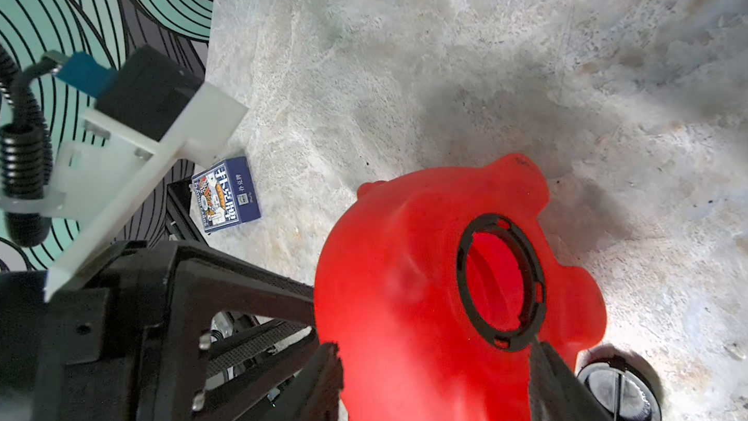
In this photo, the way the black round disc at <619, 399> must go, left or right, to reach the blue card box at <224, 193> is left.
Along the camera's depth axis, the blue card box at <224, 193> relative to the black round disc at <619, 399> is farther.
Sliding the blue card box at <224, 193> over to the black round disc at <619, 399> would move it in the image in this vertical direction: down.
